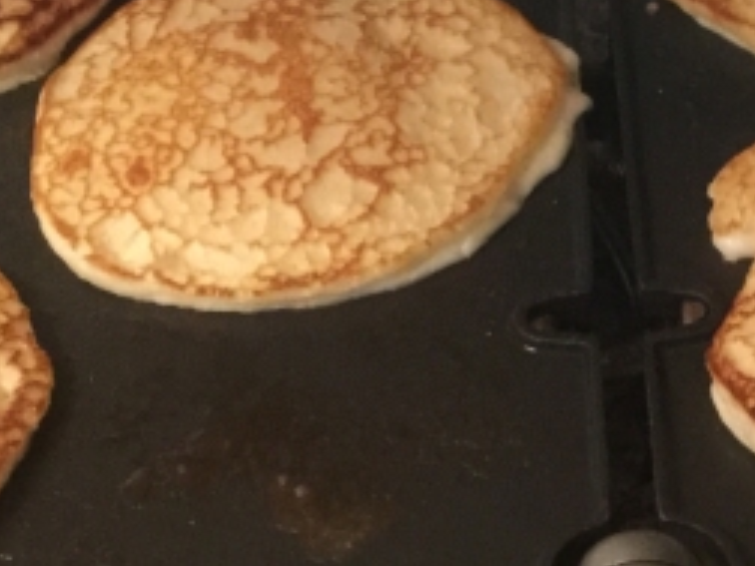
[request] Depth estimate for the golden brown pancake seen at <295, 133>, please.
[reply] In camera coordinates, the golden brown pancake seen at <295, 133> has a depth of 66.6 centimetres.
